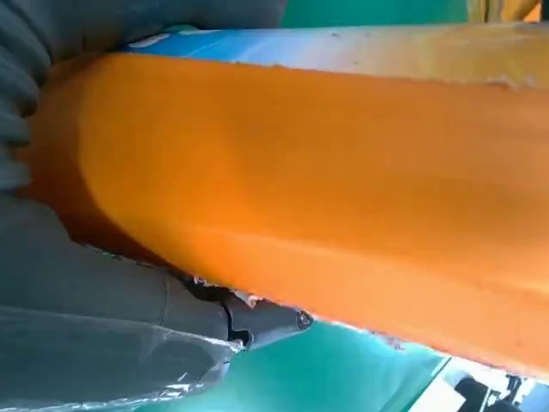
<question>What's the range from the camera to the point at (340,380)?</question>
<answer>43.6 cm</answer>
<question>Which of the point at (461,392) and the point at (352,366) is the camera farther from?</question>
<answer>the point at (461,392)</answer>
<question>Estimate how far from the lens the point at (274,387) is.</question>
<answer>35.3 cm</answer>
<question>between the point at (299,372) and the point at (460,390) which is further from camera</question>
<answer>the point at (460,390)</answer>
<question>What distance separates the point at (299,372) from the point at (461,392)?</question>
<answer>55.6 cm</answer>
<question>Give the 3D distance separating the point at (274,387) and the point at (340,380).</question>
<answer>11.9 cm</answer>
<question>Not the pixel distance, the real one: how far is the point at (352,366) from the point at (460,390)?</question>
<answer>45.5 cm</answer>
